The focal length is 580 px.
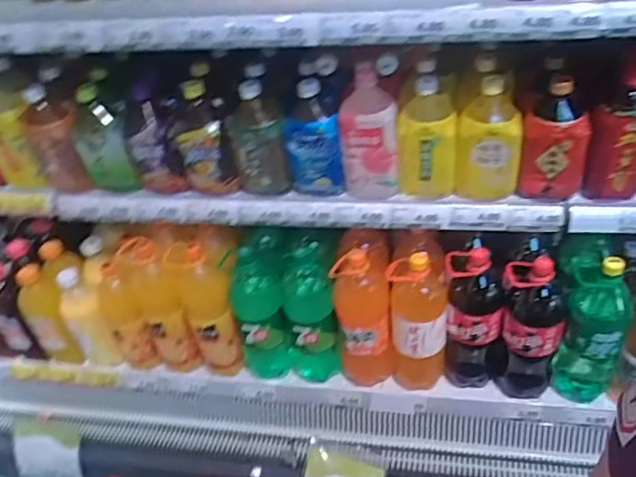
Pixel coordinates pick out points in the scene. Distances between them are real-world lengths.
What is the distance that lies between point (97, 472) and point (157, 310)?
1.289ft

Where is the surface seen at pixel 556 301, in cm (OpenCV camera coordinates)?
(41.6, 11.0, 99.8)

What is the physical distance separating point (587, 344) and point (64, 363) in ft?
3.56

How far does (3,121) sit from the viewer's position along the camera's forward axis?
1.04 metres

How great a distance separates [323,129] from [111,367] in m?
0.73

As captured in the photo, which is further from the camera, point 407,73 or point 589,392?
point 589,392

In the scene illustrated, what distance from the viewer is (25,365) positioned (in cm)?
133.6

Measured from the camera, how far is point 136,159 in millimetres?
1039

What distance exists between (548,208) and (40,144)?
34.34 inches

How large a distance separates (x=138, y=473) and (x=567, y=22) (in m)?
1.14

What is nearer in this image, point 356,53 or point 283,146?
point 356,53

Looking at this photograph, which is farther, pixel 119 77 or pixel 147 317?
pixel 147 317

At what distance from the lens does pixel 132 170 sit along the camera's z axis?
1055 mm

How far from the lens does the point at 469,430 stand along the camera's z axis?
111.3 centimetres

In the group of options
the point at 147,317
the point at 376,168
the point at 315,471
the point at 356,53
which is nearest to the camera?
the point at 356,53

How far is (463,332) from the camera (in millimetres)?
1032

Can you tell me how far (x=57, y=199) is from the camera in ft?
3.67

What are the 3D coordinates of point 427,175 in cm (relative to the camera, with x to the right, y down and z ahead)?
(17.2, -9.9, 91.2)

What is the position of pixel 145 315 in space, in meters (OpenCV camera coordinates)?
(-0.340, 0.152, 1.162)

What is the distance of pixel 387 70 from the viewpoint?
859 millimetres

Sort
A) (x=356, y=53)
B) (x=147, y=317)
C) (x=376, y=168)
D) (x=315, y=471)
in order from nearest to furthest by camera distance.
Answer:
(x=356, y=53) < (x=376, y=168) < (x=315, y=471) < (x=147, y=317)

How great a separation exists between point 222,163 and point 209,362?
1.475ft

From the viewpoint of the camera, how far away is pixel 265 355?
120.3 centimetres
